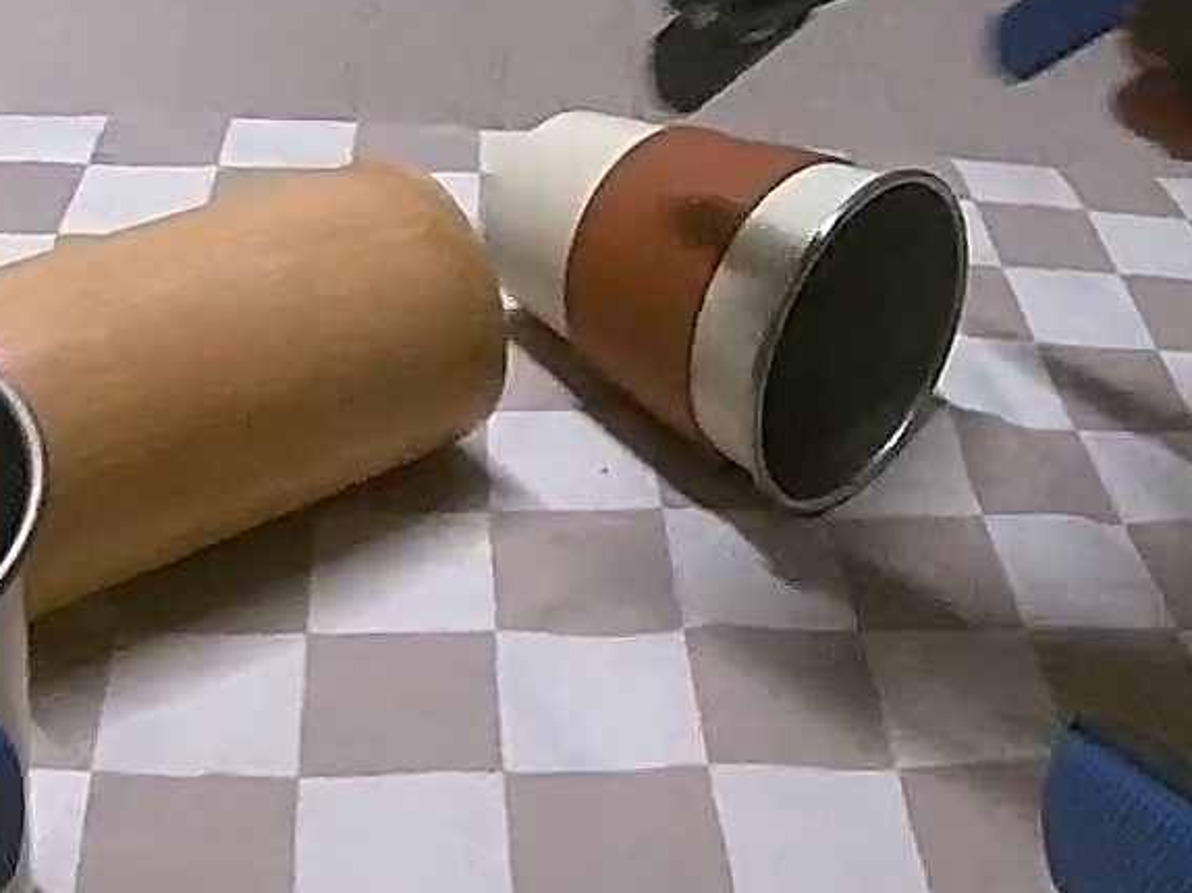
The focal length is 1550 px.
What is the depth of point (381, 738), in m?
0.292
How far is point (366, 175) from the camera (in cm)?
33.5
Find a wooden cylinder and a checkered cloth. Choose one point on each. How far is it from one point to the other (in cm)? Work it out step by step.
Wooden cylinder: pixel (229, 362), depth ≈ 29.6 cm
Checkered cloth: pixel (530, 794), depth ≈ 28.4 cm
Offset in the image plane ≈ 10.0 cm
Depth offset = 29.6 - 28.4 = 1.2 cm
Distance = √(offset in the image plane² + depth offset²) = √(10.0² + 1.2²) = 10.1 cm
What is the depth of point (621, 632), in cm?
32.0
